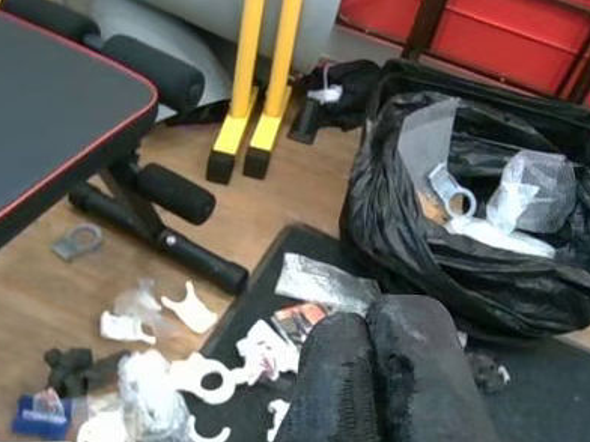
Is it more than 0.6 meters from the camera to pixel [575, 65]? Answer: yes
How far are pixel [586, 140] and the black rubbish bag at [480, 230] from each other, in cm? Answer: 29.4 centimeters
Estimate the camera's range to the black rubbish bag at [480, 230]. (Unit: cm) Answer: 105.4 centimeters
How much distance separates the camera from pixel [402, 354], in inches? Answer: 3.0 inches
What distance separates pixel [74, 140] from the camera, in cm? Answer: 61.4 centimeters
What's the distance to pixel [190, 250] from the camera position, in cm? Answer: 104.0 centimeters
